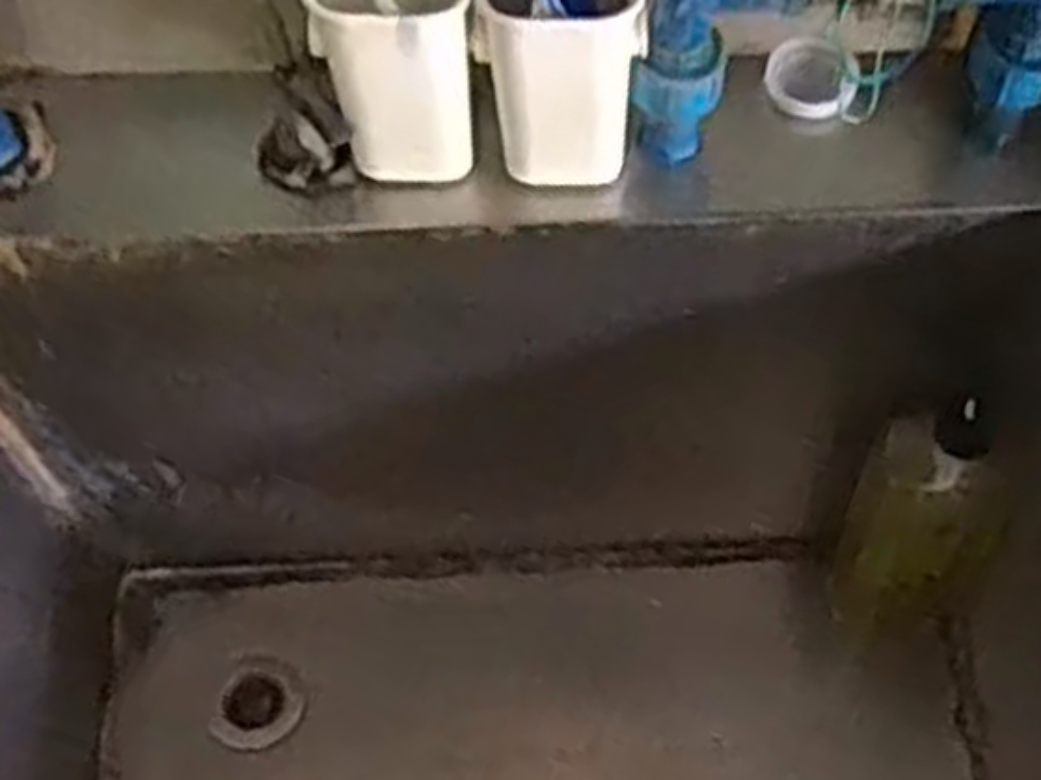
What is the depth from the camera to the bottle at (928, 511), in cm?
89.0
